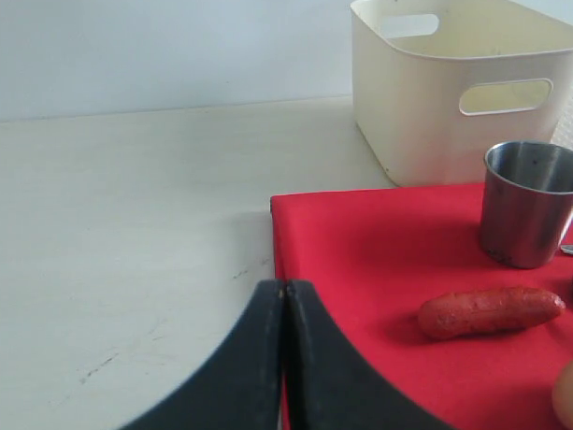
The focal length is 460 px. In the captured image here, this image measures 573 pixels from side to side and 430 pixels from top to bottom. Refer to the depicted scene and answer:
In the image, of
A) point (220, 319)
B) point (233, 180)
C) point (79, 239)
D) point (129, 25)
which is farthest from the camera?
point (129, 25)

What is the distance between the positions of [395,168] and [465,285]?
0.559 feet

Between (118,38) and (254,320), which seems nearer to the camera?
(254,320)

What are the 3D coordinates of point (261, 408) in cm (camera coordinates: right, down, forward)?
(-0.3, 2.7, 6.5)

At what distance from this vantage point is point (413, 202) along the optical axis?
0.45 meters

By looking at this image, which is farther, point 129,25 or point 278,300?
point 129,25

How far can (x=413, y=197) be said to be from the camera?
0.46 m

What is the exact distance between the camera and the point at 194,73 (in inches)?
25.60

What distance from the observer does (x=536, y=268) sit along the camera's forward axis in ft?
1.24

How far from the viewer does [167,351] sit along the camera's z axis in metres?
0.34

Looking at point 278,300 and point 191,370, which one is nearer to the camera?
point 278,300

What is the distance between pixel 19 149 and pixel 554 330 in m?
0.61

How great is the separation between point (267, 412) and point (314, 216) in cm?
37.2

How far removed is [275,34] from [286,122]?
128mm

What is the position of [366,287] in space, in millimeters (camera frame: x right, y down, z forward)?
(63, 56, 363)

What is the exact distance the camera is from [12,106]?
63.7cm

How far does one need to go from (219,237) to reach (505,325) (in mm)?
247

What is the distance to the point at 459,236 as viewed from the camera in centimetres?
41.0

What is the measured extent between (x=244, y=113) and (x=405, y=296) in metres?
0.40

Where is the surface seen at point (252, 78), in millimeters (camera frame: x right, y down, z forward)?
(-50, -202, 669)

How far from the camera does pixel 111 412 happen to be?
0.30 meters

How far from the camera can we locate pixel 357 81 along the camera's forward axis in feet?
1.86

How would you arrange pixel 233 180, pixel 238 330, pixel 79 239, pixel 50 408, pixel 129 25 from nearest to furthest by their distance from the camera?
pixel 238 330, pixel 50 408, pixel 79 239, pixel 233 180, pixel 129 25
